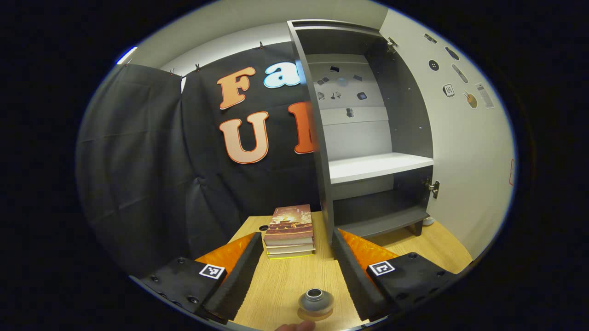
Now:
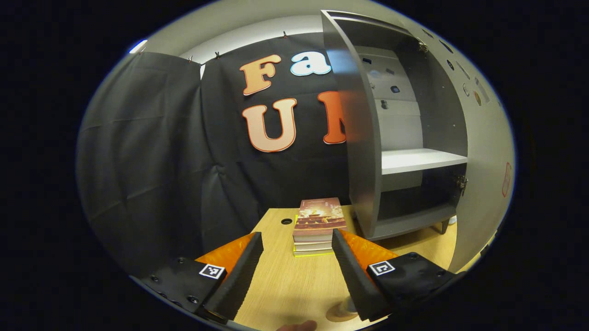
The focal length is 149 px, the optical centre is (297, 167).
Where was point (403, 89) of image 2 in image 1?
[371, 95]
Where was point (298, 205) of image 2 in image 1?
[272, 212]
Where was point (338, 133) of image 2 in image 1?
[308, 143]
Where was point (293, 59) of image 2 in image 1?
[267, 71]
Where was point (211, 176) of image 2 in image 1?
[193, 187]
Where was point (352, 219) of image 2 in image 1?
[324, 224]
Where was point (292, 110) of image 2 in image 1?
[264, 122]
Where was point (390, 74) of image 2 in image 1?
[358, 80]
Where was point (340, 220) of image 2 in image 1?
[308, 226]
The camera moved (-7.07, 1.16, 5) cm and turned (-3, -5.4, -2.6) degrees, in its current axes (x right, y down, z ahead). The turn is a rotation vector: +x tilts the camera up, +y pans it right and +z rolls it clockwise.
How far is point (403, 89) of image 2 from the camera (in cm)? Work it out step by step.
Match in image 1: (371, 95)
Lens distortion: too large to triangulate
Depth ~ 45.4 cm
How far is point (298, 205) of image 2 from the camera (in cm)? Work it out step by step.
Match in image 1: (272, 212)
Lens distortion: too large to triangulate
Depth ~ 88.4 cm
